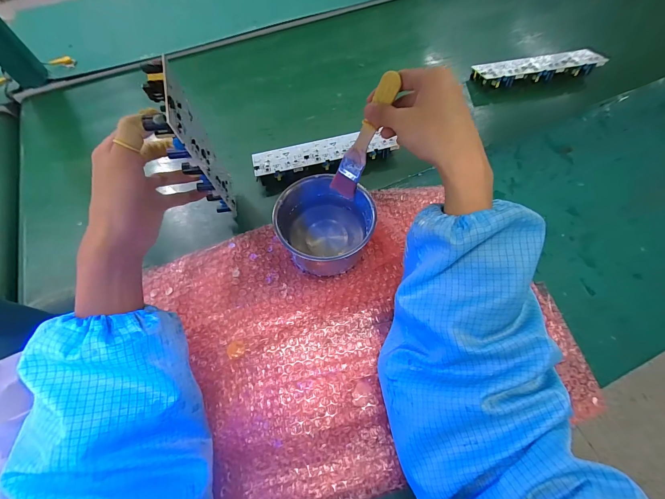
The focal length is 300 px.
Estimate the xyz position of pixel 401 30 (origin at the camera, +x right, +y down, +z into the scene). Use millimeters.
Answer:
(162, -513, 707)

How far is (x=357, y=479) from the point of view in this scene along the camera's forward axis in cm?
30.4

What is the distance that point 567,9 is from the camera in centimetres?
72.3

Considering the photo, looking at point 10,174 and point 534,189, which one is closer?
point 534,189

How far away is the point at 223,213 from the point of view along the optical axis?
0.462 meters

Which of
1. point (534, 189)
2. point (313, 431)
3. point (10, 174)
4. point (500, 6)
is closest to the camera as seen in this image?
point (313, 431)

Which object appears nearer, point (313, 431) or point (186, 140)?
point (186, 140)

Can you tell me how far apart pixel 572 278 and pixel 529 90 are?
1.291ft

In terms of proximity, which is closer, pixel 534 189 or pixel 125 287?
pixel 125 287

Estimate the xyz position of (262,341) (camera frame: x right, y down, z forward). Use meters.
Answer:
(-0.083, 0.110, 0.359)

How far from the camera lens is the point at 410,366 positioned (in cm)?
29.9

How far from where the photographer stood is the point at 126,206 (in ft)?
0.836

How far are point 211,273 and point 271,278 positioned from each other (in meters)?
0.078

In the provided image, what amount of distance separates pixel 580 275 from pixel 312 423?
0.393 m

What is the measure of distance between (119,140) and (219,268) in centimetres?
19.4

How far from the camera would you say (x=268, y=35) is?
2.266 feet

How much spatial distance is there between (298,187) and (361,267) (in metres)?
0.134

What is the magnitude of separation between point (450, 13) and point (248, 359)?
911 millimetres

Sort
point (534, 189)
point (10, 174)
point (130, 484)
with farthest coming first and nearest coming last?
point (10, 174) > point (534, 189) > point (130, 484)

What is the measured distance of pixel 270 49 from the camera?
2.169ft

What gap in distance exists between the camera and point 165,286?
0.382 m

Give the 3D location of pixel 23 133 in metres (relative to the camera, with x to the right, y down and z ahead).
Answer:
(-0.578, -0.216, 0.563)

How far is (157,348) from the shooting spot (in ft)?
0.826
